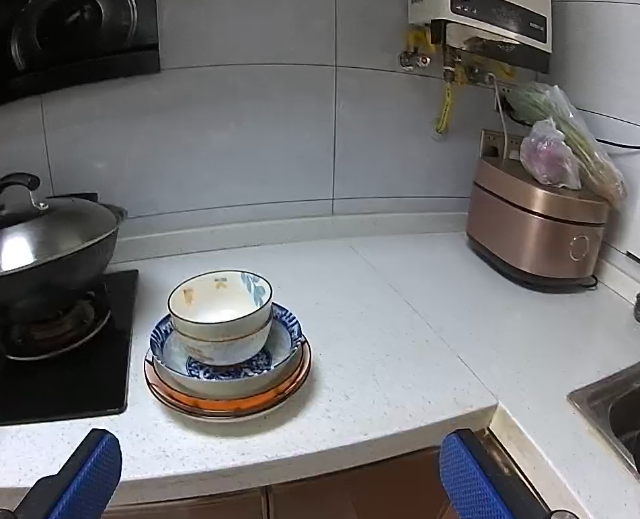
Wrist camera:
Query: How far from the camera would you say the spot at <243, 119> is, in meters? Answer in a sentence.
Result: The spot at <243, 119> lies at roughly 0.821m from the camera.
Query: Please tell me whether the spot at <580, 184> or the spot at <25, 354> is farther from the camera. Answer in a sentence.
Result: Of the spot at <580, 184> and the spot at <25, 354>, the one with the larger depth is the spot at <580, 184>.
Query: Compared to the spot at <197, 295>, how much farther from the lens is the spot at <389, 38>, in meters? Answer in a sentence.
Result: The spot at <389, 38> is more remote from the camera than the spot at <197, 295> by 0.342m.
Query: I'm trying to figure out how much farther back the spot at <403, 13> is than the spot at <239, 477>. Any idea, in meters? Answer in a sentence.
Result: The spot at <403, 13> is farther from the camera than the spot at <239, 477> by 0.435m.
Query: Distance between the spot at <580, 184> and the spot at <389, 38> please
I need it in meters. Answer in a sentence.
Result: From the spot at <580, 184> to the spot at <389, 38> it is 0.516m.
